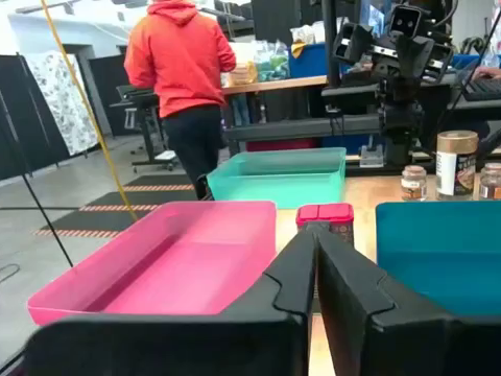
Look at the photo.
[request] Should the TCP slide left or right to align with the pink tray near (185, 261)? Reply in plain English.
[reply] Measured against the claw, the pink tray near (185, 261) lies left.
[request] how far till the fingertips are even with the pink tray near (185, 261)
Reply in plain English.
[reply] Only counting the approach direction, the pink tray near (185, 261) is forward of the fingertip plane by 12.7 inches.
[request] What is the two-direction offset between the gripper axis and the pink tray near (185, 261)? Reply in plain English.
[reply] The in-plane displacement from the gripper axis to the pink tray near (185, 261) amounts to 5.9 inches to the left and 8.0 inches down.
